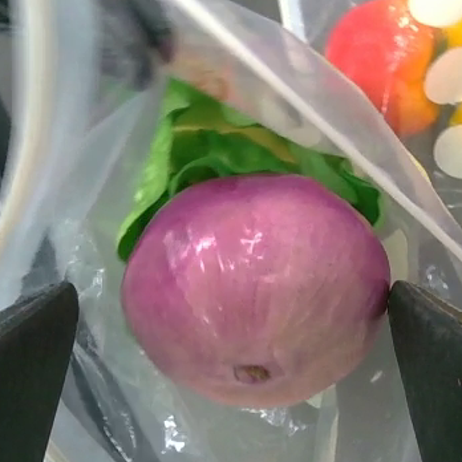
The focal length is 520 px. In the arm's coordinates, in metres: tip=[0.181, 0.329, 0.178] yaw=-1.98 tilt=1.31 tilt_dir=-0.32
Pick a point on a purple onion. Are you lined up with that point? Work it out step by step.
Purple onion: at (252, 279)
Going straight down, the gripper lands at: (232, 294)
Offset right in the image ~ 0.013 m
Offset up in the image ~ -0.004 m
Image right, in the arm's axes = (cos(yaw), sin(yaw)) = (cos(-1.98), sin(-1.98)) = (-0.398, -0.917)
Image up, in the arm's axes = (-sin(yaw), cos(yaw)) = (0.917, -0.398)
Move = offset right * image right + offset up * image up = 0.013 * (-0.398, -0.917) + (-0.004) * (0.917, -0.398) = (-0.009, -0.010) m
Target = tip + move = (0.181, 0.329) + (-0.009, -0.010) = (0.172, 0.319) m
Distance to move = sqrt((-0.009)**2 + (-0.010)**2) = 0.013 m
Lined up (within 0.02 m)? 0.013 < 0.02, so yes
